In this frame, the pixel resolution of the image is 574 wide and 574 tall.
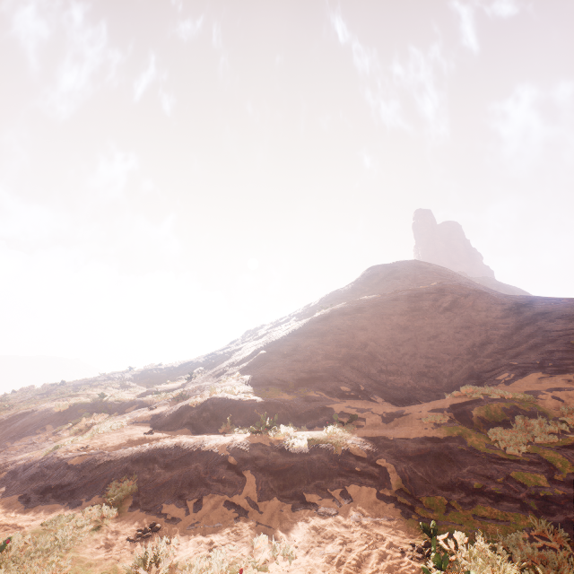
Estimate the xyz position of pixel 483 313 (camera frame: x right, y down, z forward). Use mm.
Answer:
(10455, 1405, 15242)

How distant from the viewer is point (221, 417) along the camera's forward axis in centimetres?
1056

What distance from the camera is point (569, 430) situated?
614 centimetres

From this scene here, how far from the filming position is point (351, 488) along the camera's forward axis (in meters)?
5.66

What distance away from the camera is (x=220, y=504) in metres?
5.80

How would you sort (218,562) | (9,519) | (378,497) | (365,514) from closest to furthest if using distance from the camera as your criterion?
(218,562)
(365,514)
(378,497)
(9,519)

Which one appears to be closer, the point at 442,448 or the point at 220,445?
the point at 442,448

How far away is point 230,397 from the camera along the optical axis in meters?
11.2

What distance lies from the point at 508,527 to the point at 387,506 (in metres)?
1.78

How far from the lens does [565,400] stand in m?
7.88

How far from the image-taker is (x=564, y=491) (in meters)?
4.82

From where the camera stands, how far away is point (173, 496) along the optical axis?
20.7 feet

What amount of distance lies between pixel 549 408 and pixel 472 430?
2.79 metres

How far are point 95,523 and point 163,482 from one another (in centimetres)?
139

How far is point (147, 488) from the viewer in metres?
6.84

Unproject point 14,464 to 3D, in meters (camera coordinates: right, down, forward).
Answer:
(-10.07, 6.55, 10.62)

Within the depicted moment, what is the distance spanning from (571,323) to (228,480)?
48.6ft

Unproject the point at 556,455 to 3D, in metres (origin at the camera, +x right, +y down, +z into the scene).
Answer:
(5.19, 3.24, 5.53)

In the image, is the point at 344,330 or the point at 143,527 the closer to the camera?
the point at 143,527

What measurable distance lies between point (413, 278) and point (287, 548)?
31.2m

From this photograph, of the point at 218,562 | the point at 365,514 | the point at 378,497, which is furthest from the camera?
the point at 378,497

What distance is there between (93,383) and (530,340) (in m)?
31.9

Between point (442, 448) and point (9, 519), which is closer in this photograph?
point (442, 448)
